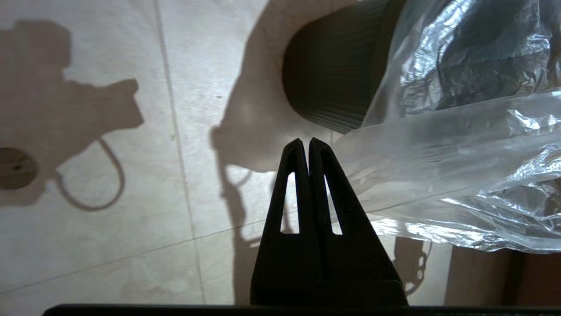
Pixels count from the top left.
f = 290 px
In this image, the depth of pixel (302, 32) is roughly 49 centimetres.
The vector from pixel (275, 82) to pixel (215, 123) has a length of 13 centimetres.
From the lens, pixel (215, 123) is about 50 centimetres away.
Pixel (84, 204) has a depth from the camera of 44 centimetres.
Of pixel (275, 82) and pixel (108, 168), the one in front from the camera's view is pixel (108, 168).
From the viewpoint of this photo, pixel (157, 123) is 46 centimetres away.
